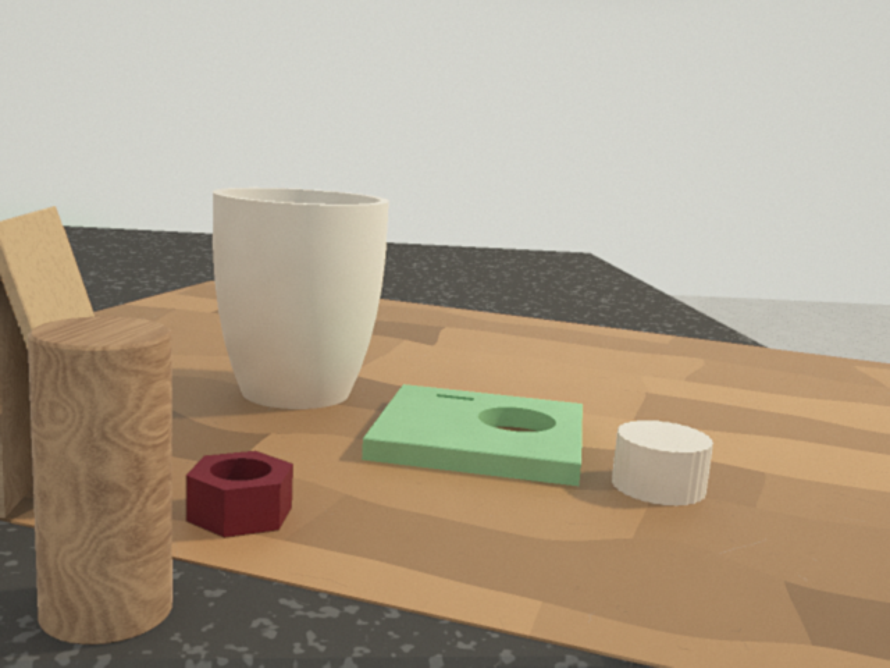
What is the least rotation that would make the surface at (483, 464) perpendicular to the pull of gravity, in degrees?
90°.
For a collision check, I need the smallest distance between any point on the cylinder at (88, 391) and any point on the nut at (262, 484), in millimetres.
34 millimetres.
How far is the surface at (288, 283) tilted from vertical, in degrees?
4°.
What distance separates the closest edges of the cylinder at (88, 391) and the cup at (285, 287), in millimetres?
153 millimetres.
